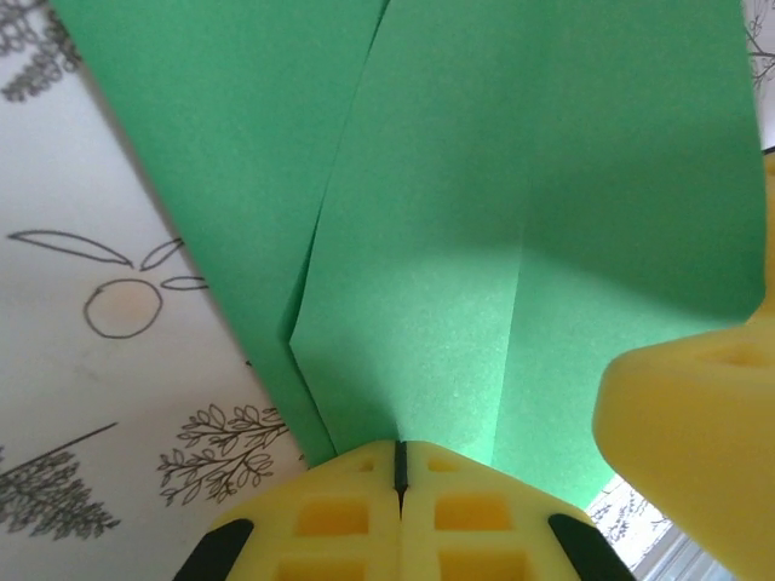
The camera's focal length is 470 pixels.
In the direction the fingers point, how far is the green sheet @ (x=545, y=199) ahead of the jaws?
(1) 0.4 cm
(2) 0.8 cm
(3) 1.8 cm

3

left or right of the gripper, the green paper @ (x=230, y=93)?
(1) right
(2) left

2

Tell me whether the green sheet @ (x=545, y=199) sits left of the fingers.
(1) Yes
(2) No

2

